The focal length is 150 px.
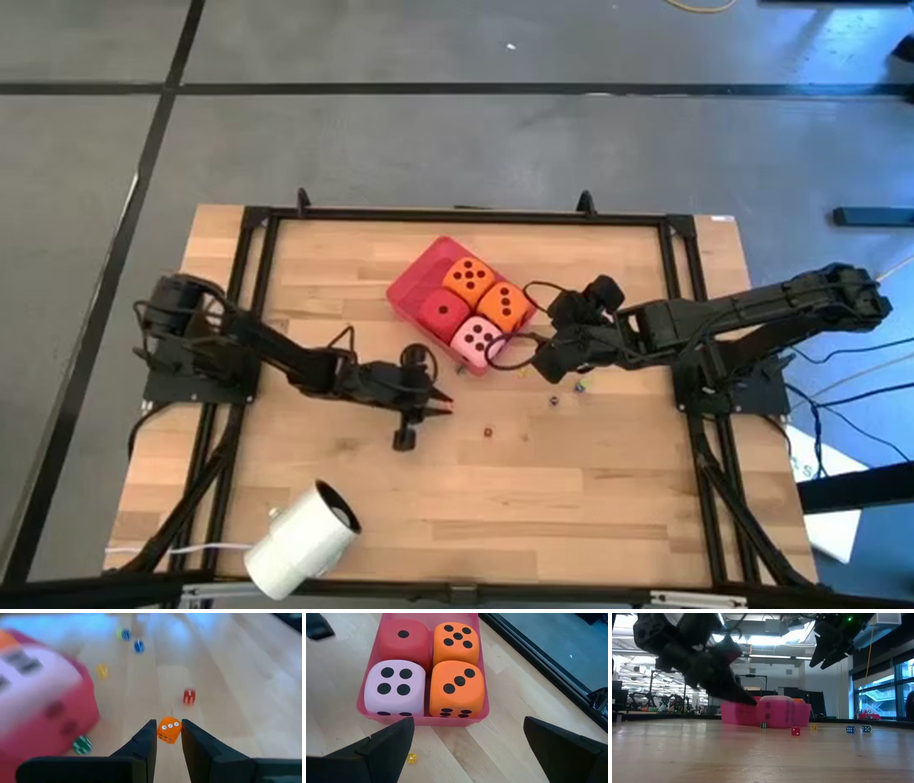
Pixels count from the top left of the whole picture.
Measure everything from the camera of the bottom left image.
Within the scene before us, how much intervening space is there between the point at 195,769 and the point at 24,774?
6.7cm

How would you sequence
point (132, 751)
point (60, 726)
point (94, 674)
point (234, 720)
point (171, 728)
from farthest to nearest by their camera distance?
point (94, 674) > point (234, 720) > point (60, 726) > point (171, 728) > point (132, 751)

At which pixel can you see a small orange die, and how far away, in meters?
(169, 729), 0.100 meters

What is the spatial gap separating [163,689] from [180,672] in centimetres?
5.4

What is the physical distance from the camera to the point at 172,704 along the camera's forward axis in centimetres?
22.4

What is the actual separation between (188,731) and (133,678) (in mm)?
200

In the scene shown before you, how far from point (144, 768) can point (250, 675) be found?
276 millimetres

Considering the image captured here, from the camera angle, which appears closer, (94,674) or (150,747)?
(150,747)

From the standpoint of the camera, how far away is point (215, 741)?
0.07 m

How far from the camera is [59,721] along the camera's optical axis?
0.14 meters

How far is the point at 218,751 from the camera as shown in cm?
6.3

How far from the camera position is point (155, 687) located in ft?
0.83

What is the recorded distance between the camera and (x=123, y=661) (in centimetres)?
30.5

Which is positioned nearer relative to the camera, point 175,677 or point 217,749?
point 217,749

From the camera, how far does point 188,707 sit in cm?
22.0

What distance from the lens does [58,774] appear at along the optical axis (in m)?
0.04

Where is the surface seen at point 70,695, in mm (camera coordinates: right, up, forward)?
(-79, 4, 146)

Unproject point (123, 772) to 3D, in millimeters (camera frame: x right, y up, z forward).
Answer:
(-7, -18, 37)
